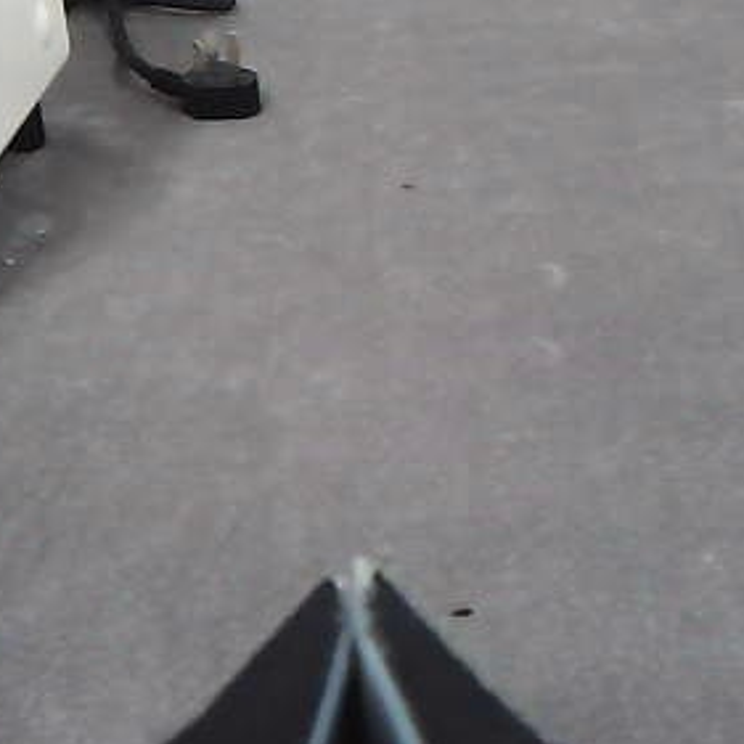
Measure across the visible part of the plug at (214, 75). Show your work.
Real size: about 3.4 cm
Opposite edges: (184, 75), (255, 75)
Size in pixels = 255 - 184 = 71 px
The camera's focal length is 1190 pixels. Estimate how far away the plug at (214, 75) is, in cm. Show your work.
Depth = focal length * real size / size in pixels = 1190 * 3.4 / 71 = 57.0 cm
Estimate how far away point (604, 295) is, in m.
0.415
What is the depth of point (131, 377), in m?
0.376
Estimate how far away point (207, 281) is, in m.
0.427
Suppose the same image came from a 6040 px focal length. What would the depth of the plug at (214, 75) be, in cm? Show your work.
Depth = focal length * real size / size in pixels = 6040 * 3.4 / 71 = 289.2 cm
